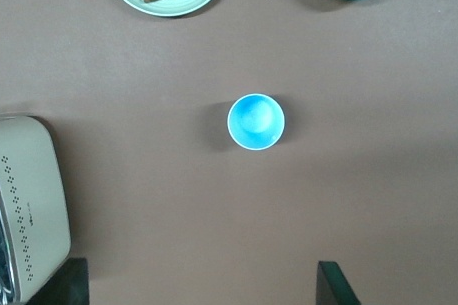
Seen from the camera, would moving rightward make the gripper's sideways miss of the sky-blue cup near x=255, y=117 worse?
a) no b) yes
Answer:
a
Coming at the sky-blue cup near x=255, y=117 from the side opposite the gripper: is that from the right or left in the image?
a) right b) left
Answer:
a
